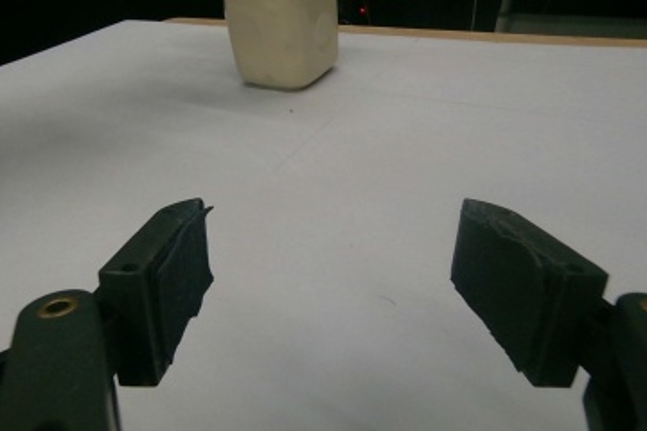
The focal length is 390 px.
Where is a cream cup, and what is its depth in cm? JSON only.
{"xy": [281, 42], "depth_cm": 31.6}
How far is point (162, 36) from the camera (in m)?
0.54
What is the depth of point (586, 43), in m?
0.36
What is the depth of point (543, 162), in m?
0.23
